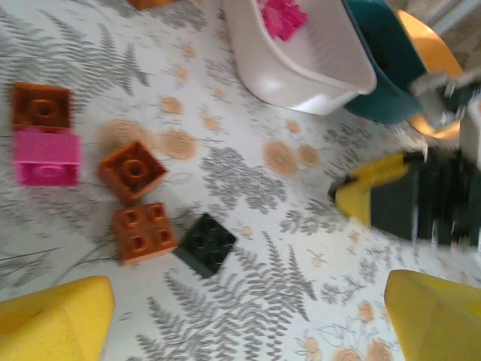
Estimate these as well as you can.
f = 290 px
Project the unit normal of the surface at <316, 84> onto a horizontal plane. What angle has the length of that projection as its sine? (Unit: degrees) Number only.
73

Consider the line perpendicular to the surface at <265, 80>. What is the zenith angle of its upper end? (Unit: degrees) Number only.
78

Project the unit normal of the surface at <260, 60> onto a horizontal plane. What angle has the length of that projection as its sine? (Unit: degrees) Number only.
79

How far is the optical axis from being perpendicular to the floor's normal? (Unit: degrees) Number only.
50

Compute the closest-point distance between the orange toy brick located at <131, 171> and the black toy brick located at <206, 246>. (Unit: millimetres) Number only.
36

